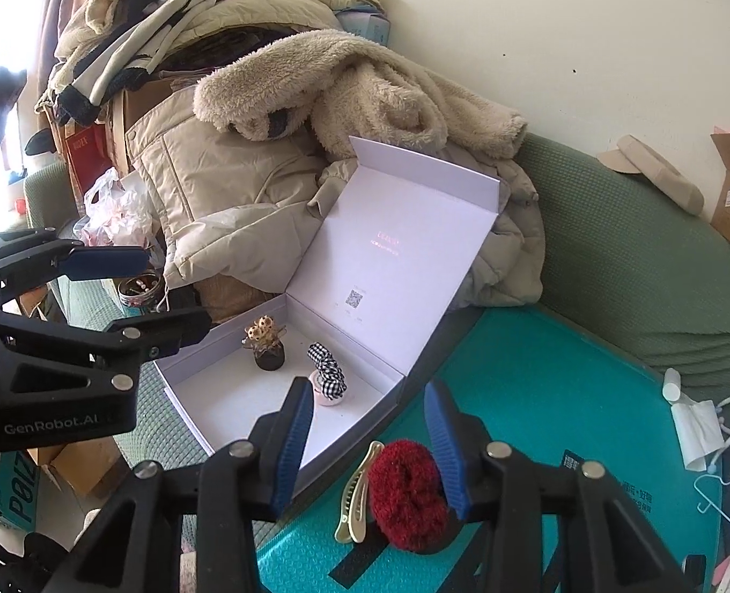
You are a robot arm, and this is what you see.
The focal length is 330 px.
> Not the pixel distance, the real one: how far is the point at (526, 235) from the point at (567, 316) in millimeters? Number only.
202
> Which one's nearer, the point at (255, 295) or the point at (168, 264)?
point at (168, 264)
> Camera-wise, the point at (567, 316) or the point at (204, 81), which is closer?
point at (204, 81)
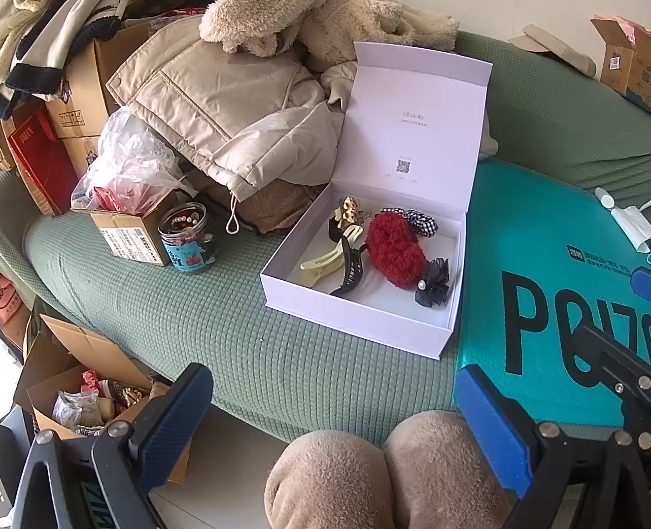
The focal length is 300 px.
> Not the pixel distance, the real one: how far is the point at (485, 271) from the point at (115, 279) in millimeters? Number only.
592
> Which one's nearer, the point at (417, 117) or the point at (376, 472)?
point at (376, 472)
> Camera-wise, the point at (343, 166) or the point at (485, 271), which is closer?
point at (485, 271)
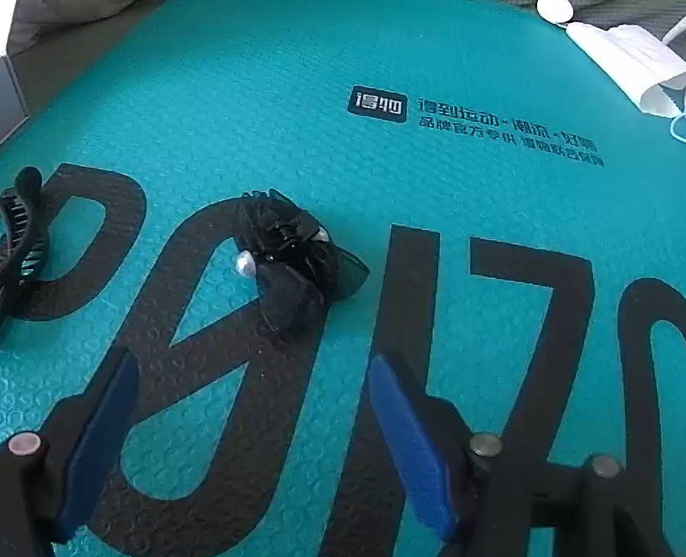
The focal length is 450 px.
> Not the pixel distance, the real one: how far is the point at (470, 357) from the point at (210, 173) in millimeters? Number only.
162
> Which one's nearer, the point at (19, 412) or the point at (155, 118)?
point at (19, 412)
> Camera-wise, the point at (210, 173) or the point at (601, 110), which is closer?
point at (210, 173)
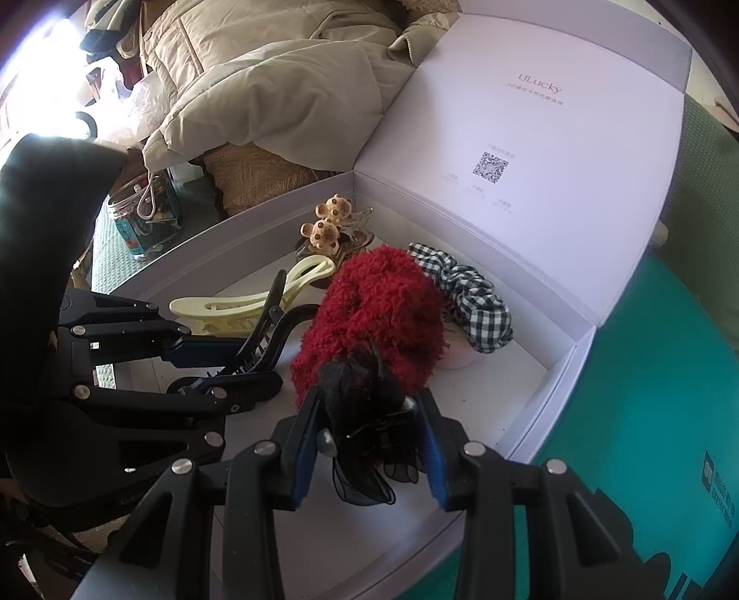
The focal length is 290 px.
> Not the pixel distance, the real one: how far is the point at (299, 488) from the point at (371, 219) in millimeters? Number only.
216
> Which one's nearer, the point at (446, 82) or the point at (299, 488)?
point at (299, 488)
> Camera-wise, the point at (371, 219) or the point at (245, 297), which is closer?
point at (245, 297)
